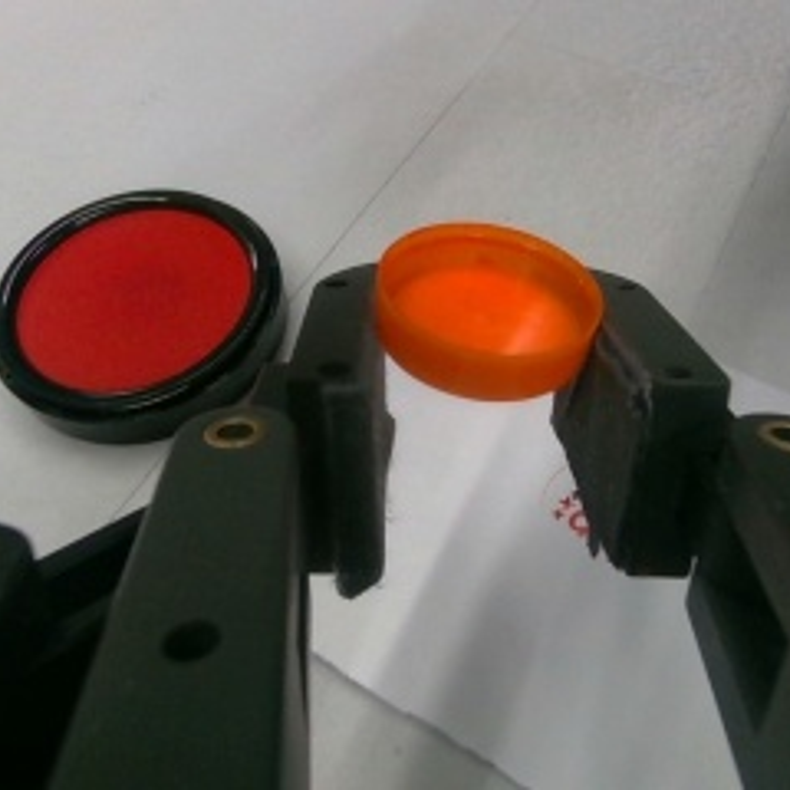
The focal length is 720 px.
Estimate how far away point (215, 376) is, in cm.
15.8
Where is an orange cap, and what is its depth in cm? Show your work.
Location: (485, 307)
Endpoints: (376, 311), (604, 311)
Apparent size = 604 - 376 = 228 px
Physical size ≈ 2.6 cm
Distance = focal length · physical size / apparent size = 720 · 2.6 / 228 = 8.2 cm
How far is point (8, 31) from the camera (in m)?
0.247
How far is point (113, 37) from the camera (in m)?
0.245
